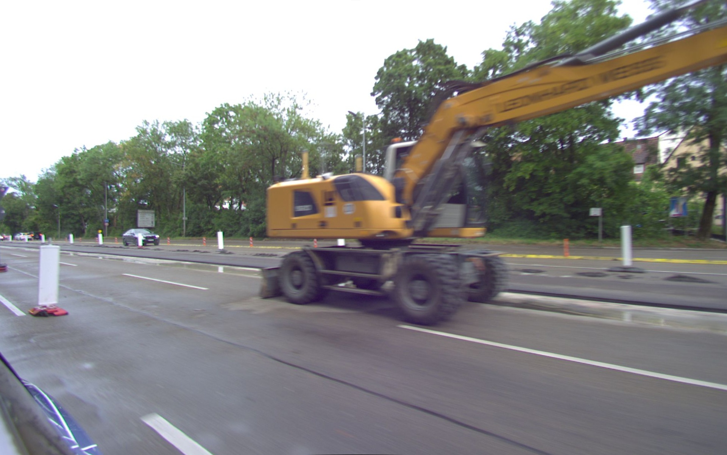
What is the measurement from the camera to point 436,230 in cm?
718

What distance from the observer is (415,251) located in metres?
6.82

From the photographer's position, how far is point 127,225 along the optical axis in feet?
224

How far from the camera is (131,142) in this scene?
2084 inches

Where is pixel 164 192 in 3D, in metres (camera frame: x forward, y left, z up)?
(56.93, 29.10, 5.00)

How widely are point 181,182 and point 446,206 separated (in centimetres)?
4385

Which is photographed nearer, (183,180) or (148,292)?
(148,292)

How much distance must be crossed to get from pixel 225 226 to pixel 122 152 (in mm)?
23757

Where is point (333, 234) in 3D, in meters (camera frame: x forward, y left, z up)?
(6.77, 0.43, -0.15)

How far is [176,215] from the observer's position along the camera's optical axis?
188 feet

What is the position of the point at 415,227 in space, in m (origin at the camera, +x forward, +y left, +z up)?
(6.66, -1.01, -0.03)

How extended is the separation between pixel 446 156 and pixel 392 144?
1.97m

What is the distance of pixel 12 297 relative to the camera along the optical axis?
9.13 meters

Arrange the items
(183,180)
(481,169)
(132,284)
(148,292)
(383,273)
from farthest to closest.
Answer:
(183,180) > (132,284) > (148,292) > (481,169) > (383,273)

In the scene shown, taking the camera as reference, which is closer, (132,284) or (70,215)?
(132,284)

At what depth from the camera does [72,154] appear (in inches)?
2708

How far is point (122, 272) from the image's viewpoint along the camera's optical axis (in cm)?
1441

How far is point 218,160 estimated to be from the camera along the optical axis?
3868 cm

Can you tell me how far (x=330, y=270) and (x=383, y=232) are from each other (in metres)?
1.32

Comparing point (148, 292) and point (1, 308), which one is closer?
point (1, 308)

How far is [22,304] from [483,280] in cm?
965

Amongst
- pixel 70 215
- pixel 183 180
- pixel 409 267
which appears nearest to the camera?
pixel 409 267

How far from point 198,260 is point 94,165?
2130 inches
